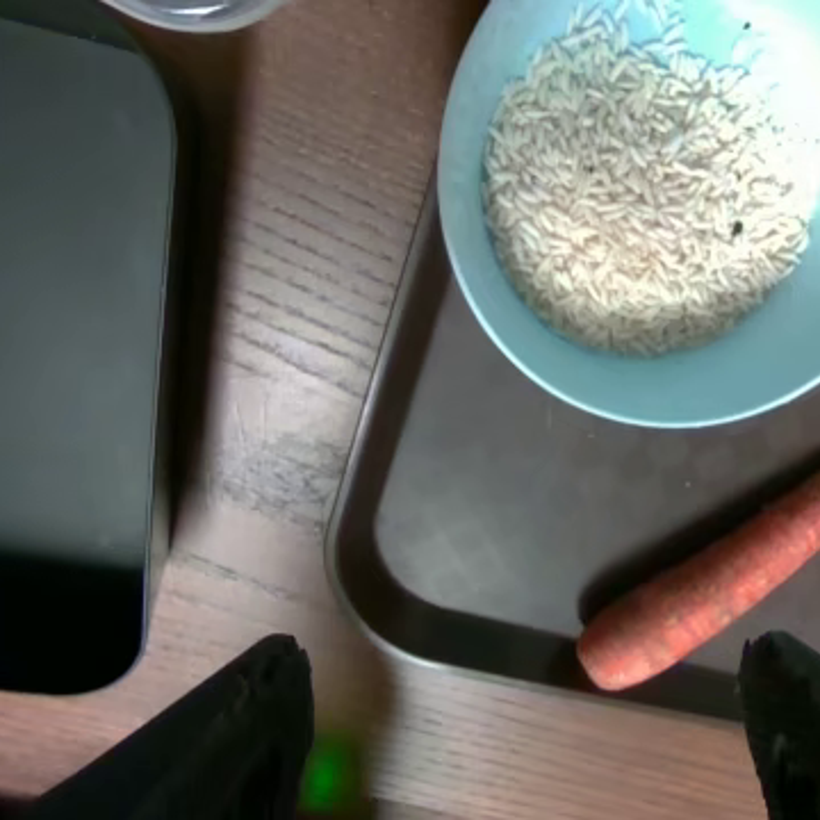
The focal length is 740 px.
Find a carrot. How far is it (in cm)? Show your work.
Location: (668, 616)
Edge pixels: (734, 531), (771, 589)
Span in pixels = √((771 - 734)² + (589 - 531)²) = 69 px
True span ≈ 2.2 cm
Depth = focal length · true span / span in pixels = 740 · 2.2 / 69 = 23.6 cm
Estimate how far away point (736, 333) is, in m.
0.211
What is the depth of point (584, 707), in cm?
28.9
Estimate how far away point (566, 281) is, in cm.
19.7
